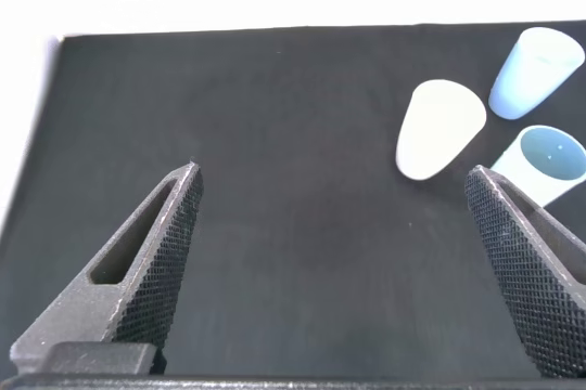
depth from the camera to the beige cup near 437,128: 0.366 meters
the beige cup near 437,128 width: 0.076 meters
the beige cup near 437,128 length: 0.112 meters
